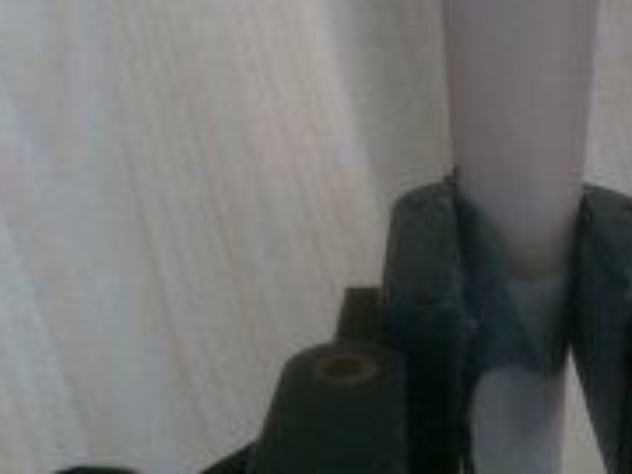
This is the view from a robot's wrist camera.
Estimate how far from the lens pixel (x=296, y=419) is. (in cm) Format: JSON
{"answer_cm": 6.6}
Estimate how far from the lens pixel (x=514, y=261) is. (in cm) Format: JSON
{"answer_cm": 9.2}
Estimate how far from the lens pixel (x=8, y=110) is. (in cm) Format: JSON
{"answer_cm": 14.4}
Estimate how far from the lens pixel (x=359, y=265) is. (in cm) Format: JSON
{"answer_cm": 14.0}
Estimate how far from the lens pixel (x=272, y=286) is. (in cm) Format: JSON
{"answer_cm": 14.2}
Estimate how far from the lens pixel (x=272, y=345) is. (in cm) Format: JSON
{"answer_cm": 14.3}
